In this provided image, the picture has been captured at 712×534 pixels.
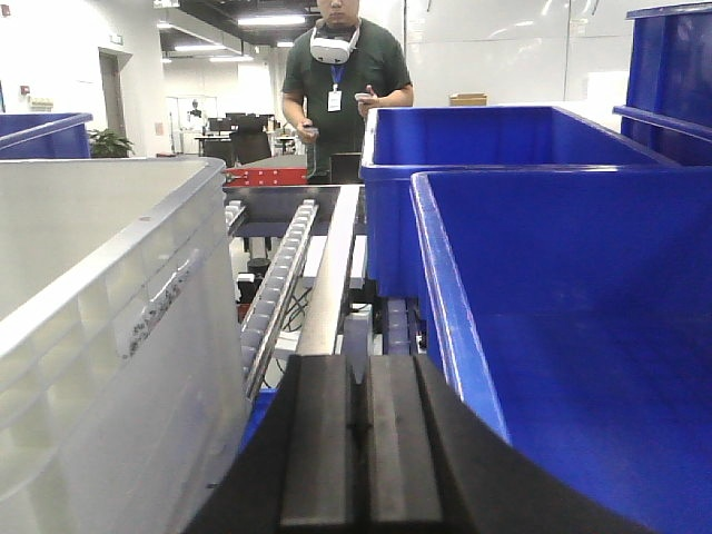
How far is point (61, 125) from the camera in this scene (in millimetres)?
1029

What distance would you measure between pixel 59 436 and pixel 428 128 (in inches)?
35.41

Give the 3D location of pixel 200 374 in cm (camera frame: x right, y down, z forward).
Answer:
(-10.4, 8.3, 37.2)

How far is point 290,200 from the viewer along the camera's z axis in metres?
1.14

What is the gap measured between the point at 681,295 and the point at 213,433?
52.8 centimetres

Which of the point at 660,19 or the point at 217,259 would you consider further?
the point at 660,19

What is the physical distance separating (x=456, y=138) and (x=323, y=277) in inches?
19.37

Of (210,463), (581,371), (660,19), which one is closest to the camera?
(210,463)

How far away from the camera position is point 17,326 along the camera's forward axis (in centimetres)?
19.8

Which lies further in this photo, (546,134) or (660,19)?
(546,134)

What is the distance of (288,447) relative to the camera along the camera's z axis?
0.09 m

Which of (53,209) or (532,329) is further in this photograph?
(532,329)

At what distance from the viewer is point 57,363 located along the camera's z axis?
0.695 feet

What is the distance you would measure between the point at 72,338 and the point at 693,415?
1.622 feet

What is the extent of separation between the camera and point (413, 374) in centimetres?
10.6

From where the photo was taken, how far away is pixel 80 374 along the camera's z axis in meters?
0.23

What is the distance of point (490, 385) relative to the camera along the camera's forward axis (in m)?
0.24

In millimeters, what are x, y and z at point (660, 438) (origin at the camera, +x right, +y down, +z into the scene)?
(249, 154, 454)

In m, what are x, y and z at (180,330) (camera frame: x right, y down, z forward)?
(-0.105, 0.049, 0.334)

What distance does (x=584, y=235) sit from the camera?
1.983 ft

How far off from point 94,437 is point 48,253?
27.6 centimetres

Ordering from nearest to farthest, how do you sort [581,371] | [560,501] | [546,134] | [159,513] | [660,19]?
[560,501]
[159,513]
[581,371]
[660,19]
[546,134]

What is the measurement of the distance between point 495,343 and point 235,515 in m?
0.55
